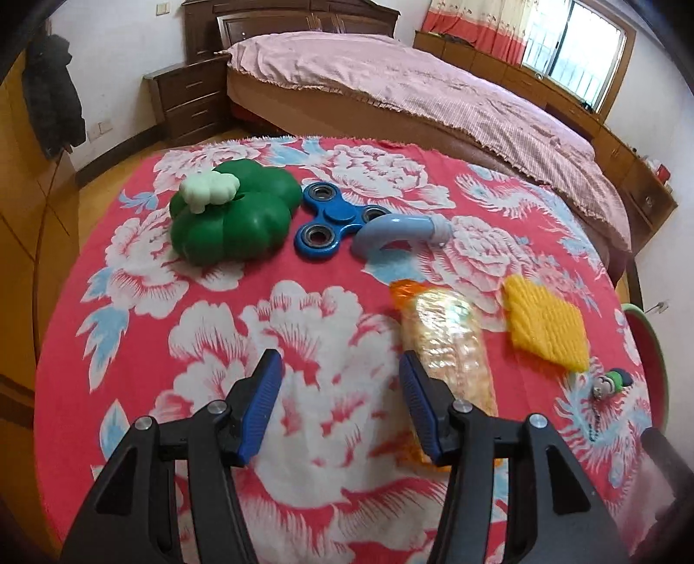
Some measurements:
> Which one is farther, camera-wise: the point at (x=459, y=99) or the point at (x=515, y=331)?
point at (x=459, y=99)
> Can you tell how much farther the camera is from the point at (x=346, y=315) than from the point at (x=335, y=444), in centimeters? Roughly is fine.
4
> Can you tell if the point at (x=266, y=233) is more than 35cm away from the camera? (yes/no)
No.
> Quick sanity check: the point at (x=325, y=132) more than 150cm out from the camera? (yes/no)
No.
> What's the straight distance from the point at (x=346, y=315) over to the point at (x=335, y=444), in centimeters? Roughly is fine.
7
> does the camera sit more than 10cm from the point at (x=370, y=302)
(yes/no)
Yes.
